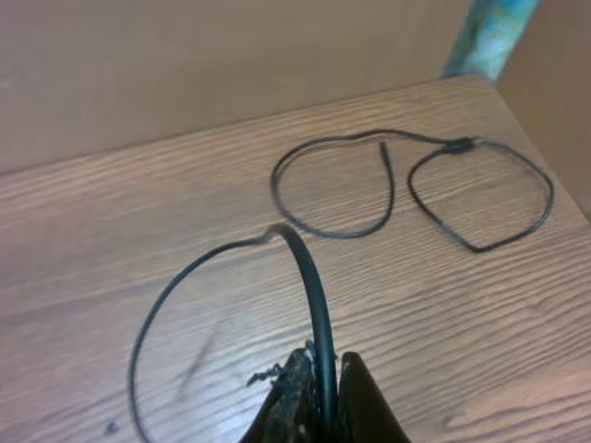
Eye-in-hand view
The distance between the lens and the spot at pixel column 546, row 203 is 48.1 centimeters.
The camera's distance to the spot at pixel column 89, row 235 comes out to 45.8 centimeters.
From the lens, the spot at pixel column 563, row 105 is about 46.5 centimeters away.
